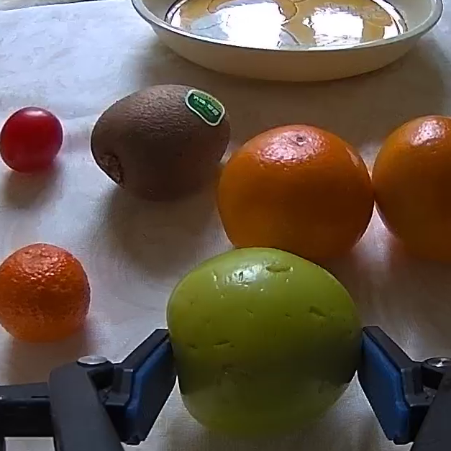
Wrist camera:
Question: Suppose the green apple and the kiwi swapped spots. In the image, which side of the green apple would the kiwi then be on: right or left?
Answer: right

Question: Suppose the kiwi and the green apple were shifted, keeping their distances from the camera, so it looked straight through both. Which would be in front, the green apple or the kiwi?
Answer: the green apple

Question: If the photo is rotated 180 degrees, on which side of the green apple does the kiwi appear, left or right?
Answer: right

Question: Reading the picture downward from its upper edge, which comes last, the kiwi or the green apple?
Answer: the green apple

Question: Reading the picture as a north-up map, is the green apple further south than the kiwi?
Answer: yes

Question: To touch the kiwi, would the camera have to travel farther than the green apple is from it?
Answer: yes

